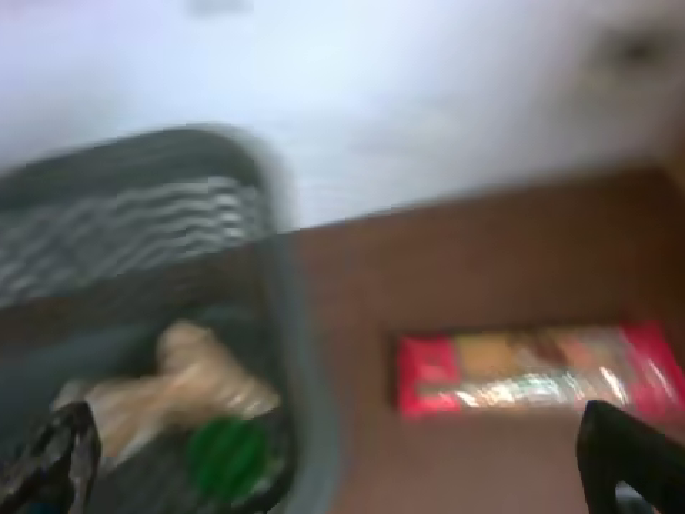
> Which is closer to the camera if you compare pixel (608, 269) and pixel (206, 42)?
Pixel (206, 42) sits closer.
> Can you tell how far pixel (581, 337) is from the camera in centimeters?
Approximately 53.3 cm.
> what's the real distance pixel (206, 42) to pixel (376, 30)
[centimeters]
Close to 14.1 cm.
